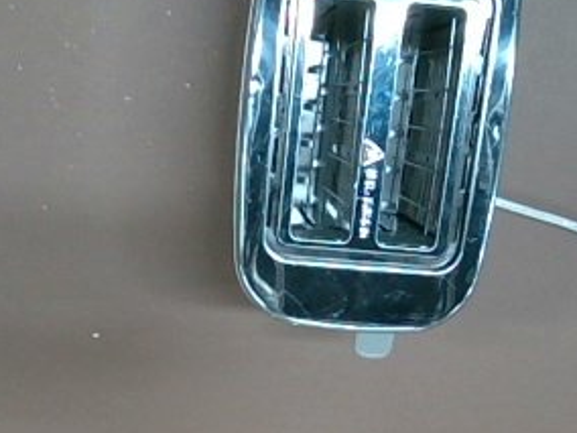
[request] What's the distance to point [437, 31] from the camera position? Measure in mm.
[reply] 487 mm.
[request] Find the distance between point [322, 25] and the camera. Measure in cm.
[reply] 47.8 cm.
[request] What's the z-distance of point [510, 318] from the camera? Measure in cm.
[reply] 67.3 cm.
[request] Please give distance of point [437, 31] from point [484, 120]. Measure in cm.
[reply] 6.3 cm.
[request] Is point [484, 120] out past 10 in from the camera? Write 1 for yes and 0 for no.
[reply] 1
